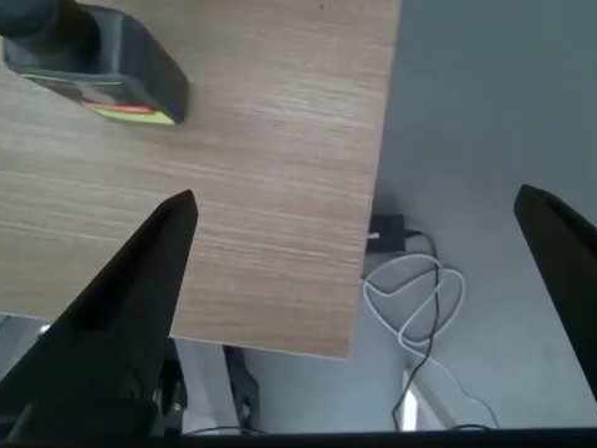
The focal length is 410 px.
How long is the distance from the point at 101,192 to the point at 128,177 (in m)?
0.022

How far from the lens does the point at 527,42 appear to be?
1076mm

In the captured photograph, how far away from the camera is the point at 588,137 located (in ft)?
3.524

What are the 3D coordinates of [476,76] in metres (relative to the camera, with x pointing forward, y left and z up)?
(1.078, -0.487, 0.403)

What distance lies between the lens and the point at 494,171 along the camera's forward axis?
1.069 m

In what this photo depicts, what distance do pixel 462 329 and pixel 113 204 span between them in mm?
981

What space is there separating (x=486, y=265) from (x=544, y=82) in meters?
0.529

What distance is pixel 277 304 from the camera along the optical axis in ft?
1.034

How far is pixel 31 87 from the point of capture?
1.002ft

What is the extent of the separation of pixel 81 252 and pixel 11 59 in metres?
0.143

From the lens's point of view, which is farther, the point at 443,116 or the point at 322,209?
the point at 443,116

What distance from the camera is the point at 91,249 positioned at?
30.8 centimetres

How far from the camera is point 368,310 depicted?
1062mm

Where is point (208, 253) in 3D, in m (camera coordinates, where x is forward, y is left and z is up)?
(0.312, 0.068, -0.022)

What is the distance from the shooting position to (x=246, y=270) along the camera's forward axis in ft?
1.032

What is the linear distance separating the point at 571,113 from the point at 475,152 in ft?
0.973

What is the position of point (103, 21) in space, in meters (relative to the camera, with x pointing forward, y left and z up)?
(0.216, 0.101, 0.105)

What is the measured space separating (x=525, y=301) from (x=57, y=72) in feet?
3.803

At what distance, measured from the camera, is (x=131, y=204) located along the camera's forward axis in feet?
1.011

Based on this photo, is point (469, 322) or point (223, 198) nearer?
point (223, 198)
